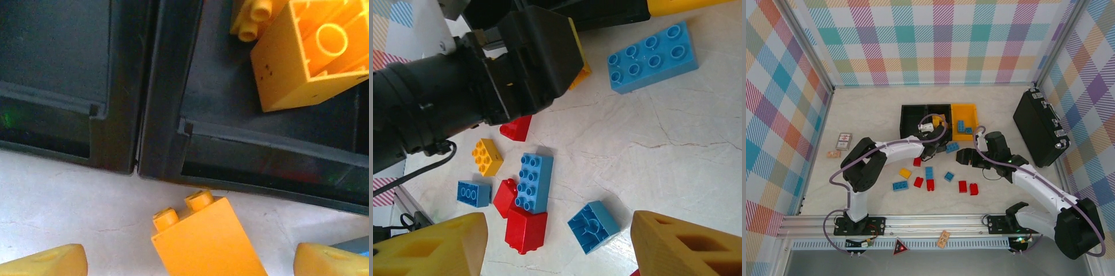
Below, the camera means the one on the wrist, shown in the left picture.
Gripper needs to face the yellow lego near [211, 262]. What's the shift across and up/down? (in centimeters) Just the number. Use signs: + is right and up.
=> 0.8, -0.2
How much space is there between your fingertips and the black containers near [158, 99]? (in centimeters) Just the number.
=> 5.6
